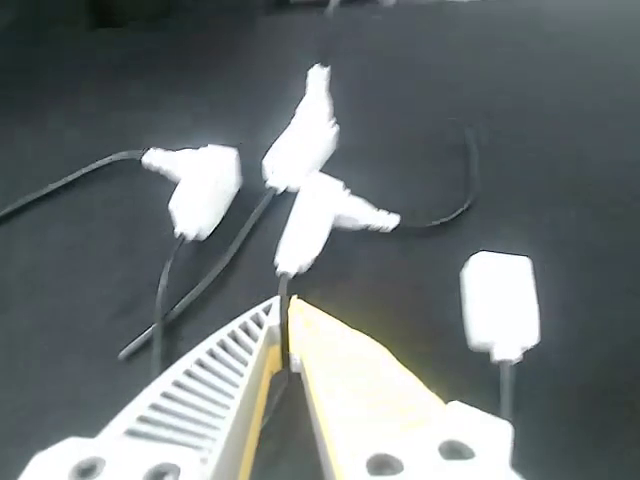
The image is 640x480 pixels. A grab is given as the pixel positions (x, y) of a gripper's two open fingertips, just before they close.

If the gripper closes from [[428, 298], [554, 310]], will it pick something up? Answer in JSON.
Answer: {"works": true}

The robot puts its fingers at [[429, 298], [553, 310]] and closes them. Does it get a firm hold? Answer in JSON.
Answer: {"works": true}

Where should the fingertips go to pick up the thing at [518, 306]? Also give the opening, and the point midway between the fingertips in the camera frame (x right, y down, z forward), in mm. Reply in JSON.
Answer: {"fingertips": [[443, 312], [544, 326]], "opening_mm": 53, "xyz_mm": [97, 45, 240]}

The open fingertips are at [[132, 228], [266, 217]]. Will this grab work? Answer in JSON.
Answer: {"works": true}

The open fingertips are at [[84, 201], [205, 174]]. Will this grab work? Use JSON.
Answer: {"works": false, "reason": "finger_hits_object"}

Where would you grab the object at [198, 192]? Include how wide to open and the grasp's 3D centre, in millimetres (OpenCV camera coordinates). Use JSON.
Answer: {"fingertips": [[149, 228], [260, 175]], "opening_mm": 75, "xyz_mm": [-61, -21, 274]}

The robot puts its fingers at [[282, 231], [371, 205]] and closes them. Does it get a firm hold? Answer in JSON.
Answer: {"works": false, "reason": "slips"}

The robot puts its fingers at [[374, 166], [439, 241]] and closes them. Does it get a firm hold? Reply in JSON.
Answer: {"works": false, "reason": "misses"}

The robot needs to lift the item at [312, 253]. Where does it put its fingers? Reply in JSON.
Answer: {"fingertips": [[297, 190], [349, 255]]}

